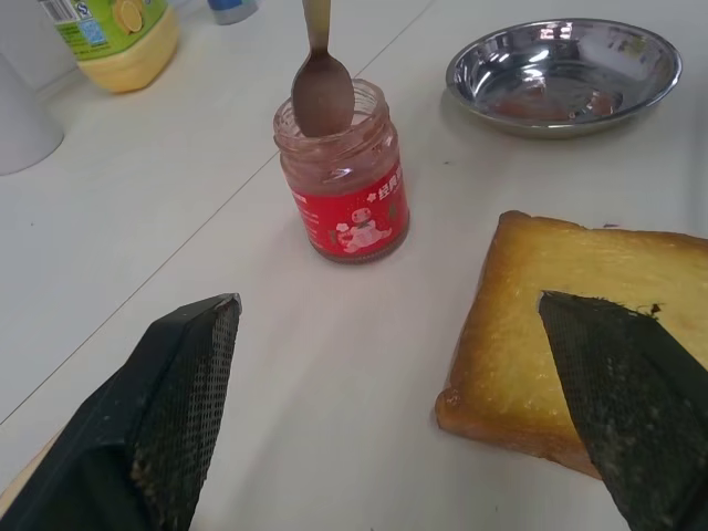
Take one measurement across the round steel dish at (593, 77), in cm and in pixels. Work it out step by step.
True size ≈ 13.9 cm
Edge pixels: (446, 77), (679, 77)
Size in pixels = 679 − 446 = 233 px
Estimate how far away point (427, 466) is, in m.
0.167
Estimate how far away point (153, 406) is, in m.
0.061
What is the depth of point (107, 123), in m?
0.423
